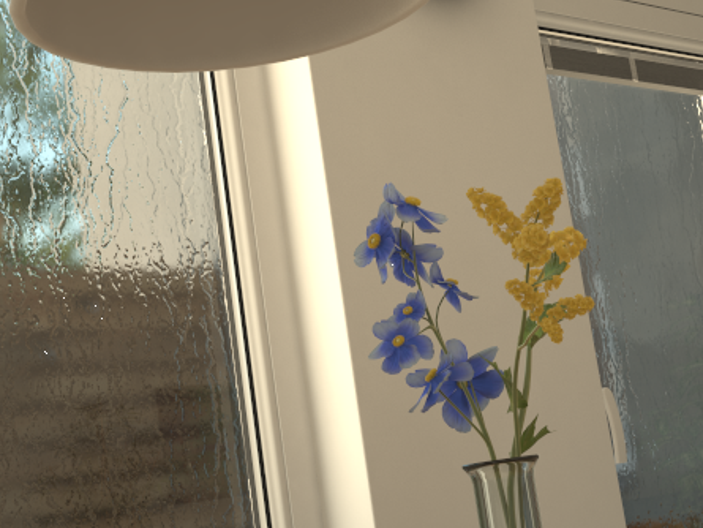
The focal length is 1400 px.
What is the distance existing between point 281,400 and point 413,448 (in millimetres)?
252

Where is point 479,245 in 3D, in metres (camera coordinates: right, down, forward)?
(0.25, -0.04, 2.77)

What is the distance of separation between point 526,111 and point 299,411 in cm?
85

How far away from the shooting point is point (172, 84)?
2591mm

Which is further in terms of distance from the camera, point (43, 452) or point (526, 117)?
point (526, 117)

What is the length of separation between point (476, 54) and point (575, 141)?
456 mm

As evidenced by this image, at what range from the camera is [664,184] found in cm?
343

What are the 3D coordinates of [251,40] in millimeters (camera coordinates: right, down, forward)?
(-60, -135, 842)

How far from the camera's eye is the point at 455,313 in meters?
2.69

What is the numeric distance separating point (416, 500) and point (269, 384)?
335 mm

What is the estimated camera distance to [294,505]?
251 cm

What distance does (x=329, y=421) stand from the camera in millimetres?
2535

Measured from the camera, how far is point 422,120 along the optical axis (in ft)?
9.01

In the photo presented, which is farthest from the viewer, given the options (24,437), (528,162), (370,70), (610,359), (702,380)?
(702,380)

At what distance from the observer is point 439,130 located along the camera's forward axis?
109 inches

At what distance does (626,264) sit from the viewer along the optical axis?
326 cm

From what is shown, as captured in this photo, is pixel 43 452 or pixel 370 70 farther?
pixel 370 70

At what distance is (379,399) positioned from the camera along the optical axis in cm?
251

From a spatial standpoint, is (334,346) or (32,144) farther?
(334,346)

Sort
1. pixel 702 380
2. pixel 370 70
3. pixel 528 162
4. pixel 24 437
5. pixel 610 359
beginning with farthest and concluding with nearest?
pixel 702 380, pixel 610 359, pixel 528 162, pixel 370 70, pixel 24 437

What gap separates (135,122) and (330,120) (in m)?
0.36

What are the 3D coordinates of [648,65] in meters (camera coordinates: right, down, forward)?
(0.75, -0.50, 3.50)

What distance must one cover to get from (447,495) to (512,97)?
87cm
